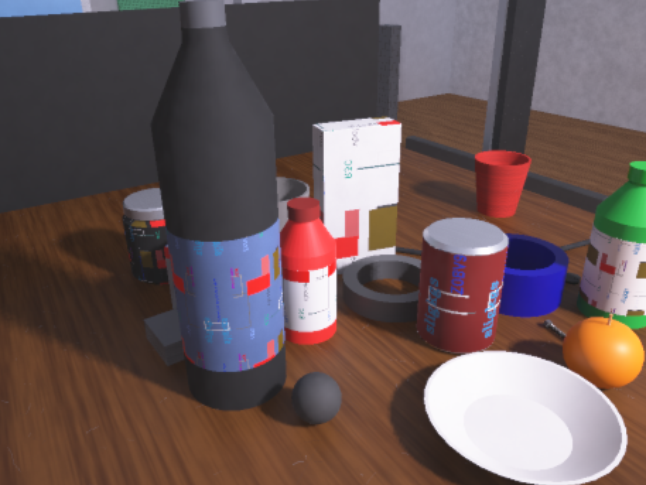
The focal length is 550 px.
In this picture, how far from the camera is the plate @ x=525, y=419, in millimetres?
442
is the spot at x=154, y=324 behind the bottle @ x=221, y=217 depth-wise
Yep
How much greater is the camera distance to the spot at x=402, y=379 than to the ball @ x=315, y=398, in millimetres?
69
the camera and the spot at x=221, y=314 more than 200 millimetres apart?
Yep
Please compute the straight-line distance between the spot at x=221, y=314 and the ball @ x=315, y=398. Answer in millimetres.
96
